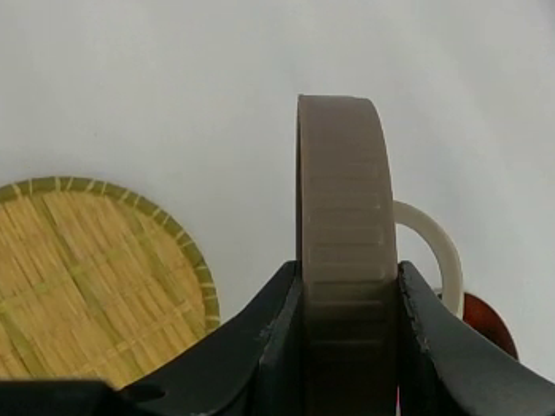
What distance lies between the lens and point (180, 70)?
48.5cm

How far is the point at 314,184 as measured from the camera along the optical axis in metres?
0.134

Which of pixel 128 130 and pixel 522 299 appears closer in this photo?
pixel 128 130

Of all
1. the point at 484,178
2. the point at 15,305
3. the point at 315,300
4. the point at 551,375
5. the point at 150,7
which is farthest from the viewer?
the point at 484,178

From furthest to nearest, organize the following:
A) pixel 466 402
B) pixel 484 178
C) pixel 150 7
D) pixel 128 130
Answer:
pixel 484 178 > pixel 150 7 > pixel 128 130 > pixel 466 402

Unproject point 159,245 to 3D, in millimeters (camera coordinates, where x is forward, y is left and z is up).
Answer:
(417, 76, -24)

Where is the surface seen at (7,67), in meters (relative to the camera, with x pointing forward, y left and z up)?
(0.430, 0.178, 0.094)

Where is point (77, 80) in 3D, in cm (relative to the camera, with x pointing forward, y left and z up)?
(44.7, 13.9, 8.9)

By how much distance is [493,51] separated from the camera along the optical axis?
0.660m

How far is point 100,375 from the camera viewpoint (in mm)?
382

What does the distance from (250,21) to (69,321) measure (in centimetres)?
28.6

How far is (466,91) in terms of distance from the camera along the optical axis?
0.618 m

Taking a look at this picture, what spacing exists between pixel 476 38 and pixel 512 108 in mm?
87

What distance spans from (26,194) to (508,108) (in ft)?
1.565

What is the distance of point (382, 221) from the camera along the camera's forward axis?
0.429ft

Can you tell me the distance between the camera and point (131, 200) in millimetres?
415

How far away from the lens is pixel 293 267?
0.139 metres

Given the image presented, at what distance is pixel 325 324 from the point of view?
123mm

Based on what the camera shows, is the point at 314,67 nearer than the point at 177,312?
No

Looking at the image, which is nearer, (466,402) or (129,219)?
(466,402)

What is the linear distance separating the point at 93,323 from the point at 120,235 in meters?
0.057

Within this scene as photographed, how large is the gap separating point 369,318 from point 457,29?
0.589 m
